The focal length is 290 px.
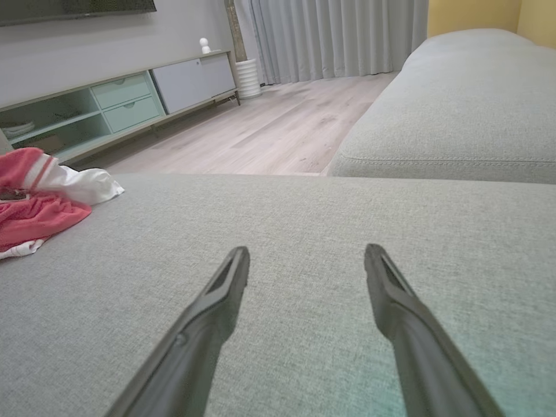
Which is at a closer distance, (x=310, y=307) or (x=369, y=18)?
(x=310, y=307)

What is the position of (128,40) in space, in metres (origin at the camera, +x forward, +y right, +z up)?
(2.313, -1.120, 1.257)

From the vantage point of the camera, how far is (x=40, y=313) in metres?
0.206

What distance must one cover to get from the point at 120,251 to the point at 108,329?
9.4 centimetres

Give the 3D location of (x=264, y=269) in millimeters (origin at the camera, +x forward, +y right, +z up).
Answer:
(188, -8, -40)

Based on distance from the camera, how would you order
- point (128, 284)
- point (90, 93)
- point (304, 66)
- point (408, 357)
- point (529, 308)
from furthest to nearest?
point (304, 66)
point (90, 93)
point (128, 284)
point (529, 308)
point (408, 357)

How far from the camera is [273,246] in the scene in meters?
0.209

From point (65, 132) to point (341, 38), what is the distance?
9.083 feet

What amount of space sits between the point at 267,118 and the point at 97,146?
1.153m

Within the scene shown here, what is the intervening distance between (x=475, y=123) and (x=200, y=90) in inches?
97.00

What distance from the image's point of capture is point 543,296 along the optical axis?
0.125 metres

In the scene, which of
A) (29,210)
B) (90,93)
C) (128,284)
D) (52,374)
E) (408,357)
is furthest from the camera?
(90,93)

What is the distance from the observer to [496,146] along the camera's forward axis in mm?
370

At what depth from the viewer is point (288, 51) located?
355.0 centimetres

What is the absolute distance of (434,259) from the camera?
0.162 metres

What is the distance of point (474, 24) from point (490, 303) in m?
2.622

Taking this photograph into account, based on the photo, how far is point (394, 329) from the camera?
0.076m

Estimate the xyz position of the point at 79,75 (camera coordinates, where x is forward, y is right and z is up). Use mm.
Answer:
(2036, -1312, 880)

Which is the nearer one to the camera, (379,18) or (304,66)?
(379,18)

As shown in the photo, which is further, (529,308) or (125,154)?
(125,154)

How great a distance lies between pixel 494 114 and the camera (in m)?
0.421

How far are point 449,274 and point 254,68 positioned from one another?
3380 millimetres

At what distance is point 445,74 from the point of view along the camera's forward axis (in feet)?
2.403
